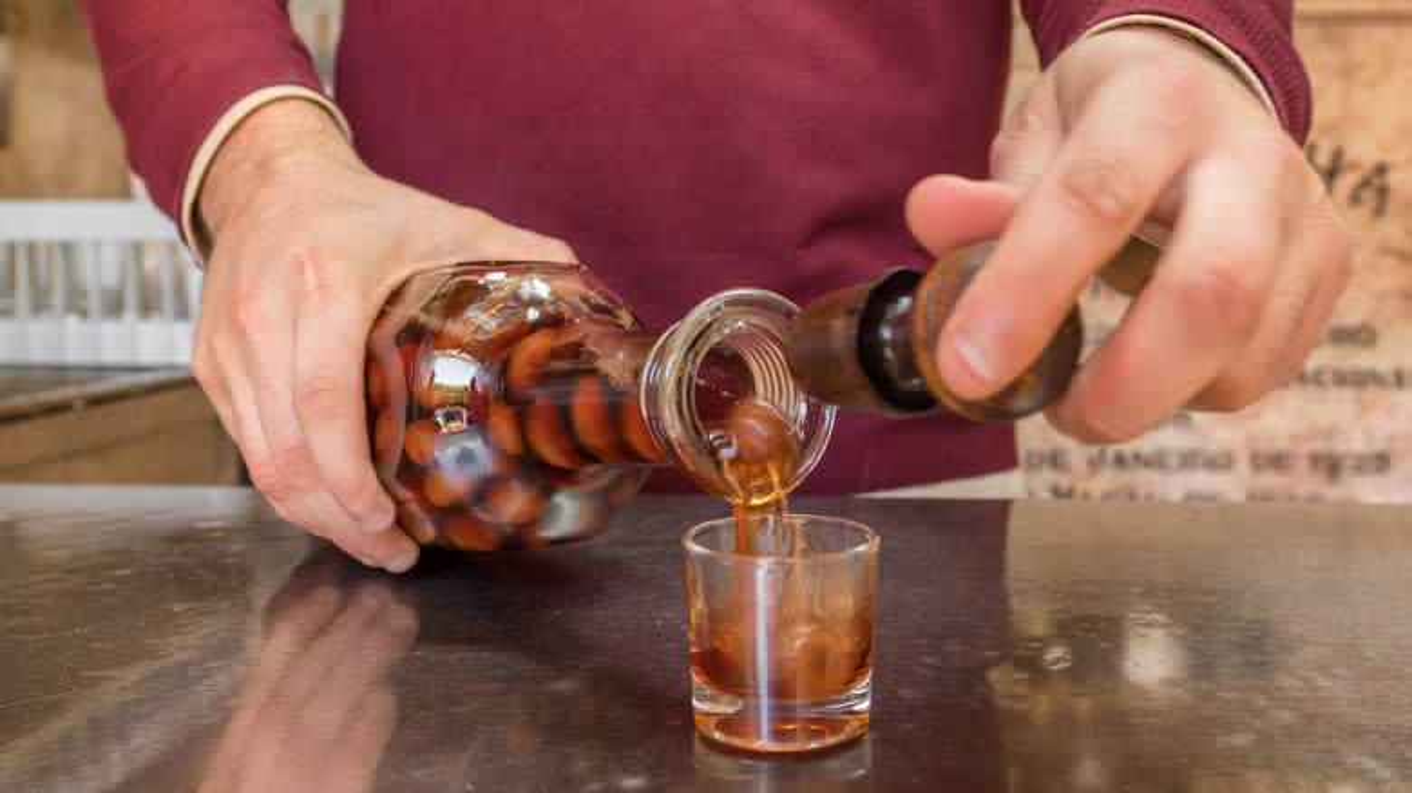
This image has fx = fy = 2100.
Operator: Is the width of the glass bottle near x=565, y=401 above 0.05 meters?
Robot: Yep.
Operator: What depth does the camera see the bottle neck near x=725, y=381 at? Answer in metres.
Robot: Roughly 0.631 meters.
Operator: need width of the bottle neck near x=725, y=381
Answer in metres.
Robot: Roughly 0.060 meters.
Operator: Before I do anything, I need to know how wide the shot glass is. Answer in metres.
Robot: Roughly 0.049 meters.
Operator: Give the 3D distance separating the sleeve cuff near x=1199, y=40 and the bottle neck near x=725, y=381. Answer in metres.
Robot: Roughly 0.171 meters.
